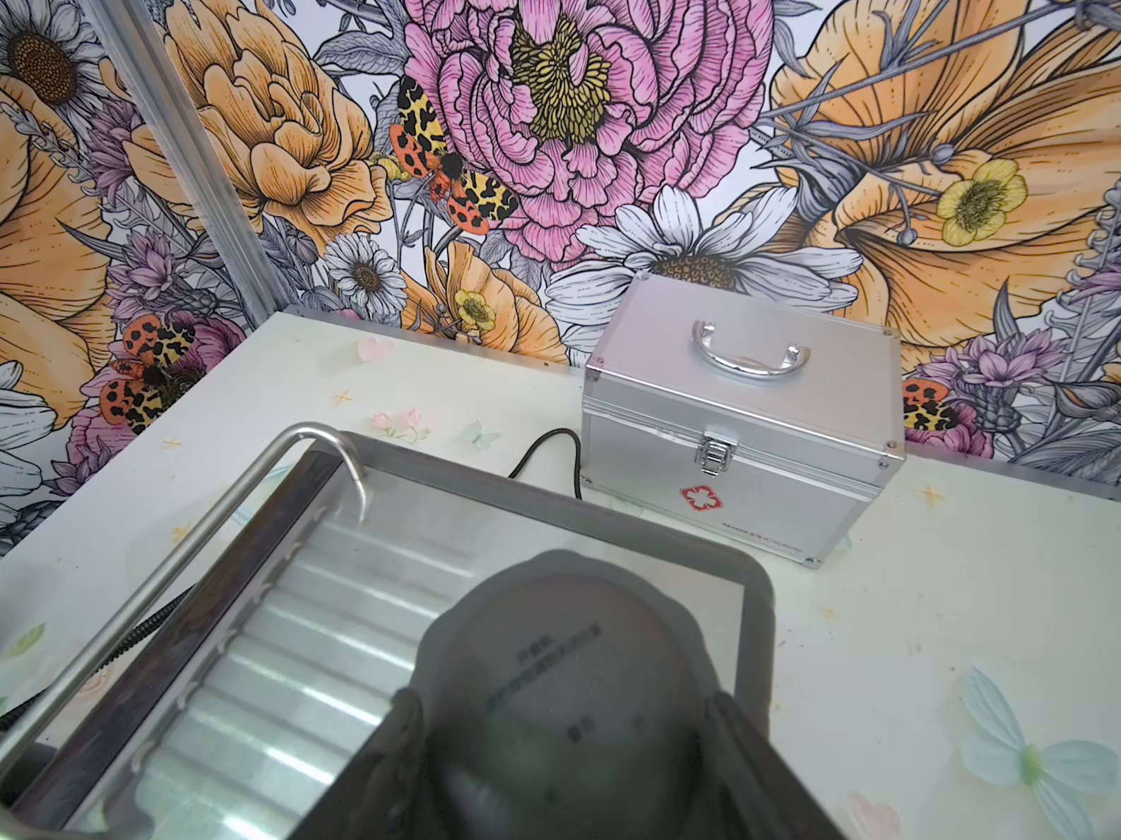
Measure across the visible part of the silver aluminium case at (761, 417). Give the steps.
True size: about 25.5 cm
Edge pixels: (592, 355), (900, 468)
Size in the image = sqrt((900 - 592)^2 + (468 - 355)^2) = 328 px
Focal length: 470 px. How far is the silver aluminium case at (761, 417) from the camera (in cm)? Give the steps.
Distance from the camera = focal length * true size / size in the image = 470 * 25.5 / 328 = 36.5 cm
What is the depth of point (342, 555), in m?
0.18
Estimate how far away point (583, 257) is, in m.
0.56
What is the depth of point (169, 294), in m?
0.61
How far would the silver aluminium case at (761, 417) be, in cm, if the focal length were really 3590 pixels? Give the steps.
Distance from the camera = focal length * true size / size in the image = 3590 * 25.5 / 328 = 279.1 cm
